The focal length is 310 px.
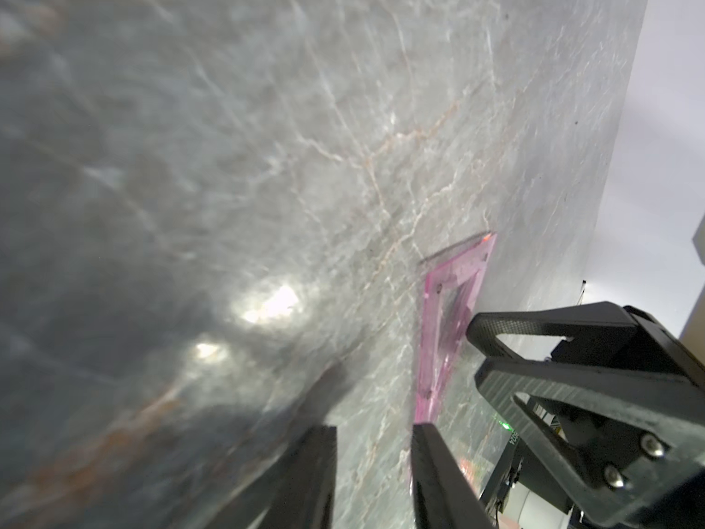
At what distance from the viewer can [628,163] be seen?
38.8 cm

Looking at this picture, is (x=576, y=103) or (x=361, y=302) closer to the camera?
(x=361, y=302)

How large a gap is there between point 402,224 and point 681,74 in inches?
18.00

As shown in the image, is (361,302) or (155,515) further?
(361,302)

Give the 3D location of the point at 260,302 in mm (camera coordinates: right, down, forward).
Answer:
(-20, 8, 71)

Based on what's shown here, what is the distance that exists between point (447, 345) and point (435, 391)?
2.1cm

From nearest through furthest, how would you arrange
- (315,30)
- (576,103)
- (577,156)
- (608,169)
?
(315,30)
(576,103)
(577,156)
(608,169)

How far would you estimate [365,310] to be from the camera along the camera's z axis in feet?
0.321

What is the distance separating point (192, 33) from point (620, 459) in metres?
0.167

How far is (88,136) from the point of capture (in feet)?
0.148

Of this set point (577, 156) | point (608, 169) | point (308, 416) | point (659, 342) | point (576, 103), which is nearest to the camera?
point (308, 416)

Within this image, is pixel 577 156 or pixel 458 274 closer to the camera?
pixel 458 274

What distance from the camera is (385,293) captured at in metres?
0.103

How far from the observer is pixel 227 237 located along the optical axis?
0.062 m

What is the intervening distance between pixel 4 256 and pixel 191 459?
4.9cm

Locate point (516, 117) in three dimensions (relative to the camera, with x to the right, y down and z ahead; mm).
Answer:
(78, -66, 144)

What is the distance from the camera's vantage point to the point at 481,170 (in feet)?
0.430

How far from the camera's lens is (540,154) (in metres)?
0.182

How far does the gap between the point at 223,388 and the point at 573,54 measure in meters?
0.244

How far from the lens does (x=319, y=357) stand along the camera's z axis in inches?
3.46

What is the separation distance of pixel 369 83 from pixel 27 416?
0.087 meters

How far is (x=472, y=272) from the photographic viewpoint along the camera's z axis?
0.487 feet

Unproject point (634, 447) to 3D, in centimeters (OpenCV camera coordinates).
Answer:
(9.9, 6.0, 10.4)
